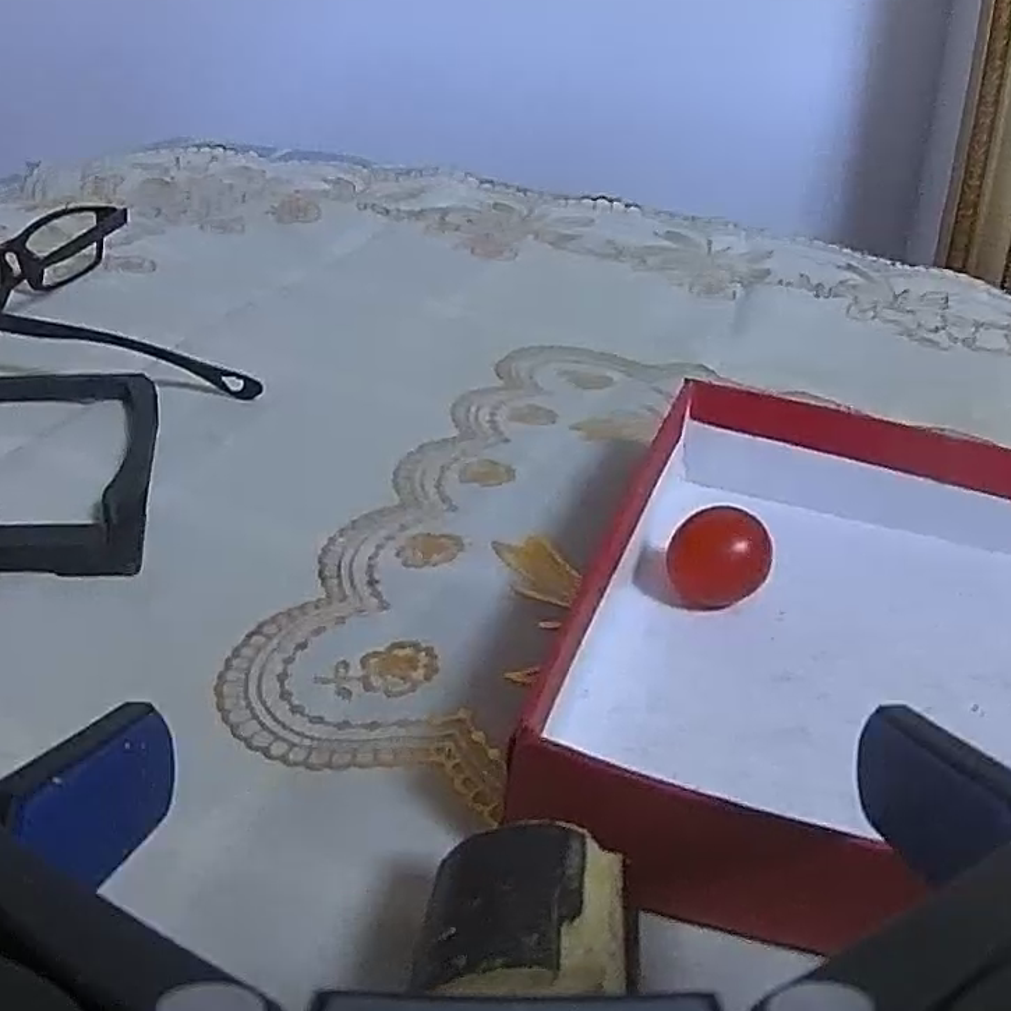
Which border of the frame, left or right, lies furthest from the small red tomato at [721, 550]?
Left.

Splitting the image down the middle and listing items per half, on which half's list, left or right, does the small red tomato at [721, 550] appear?
Right.

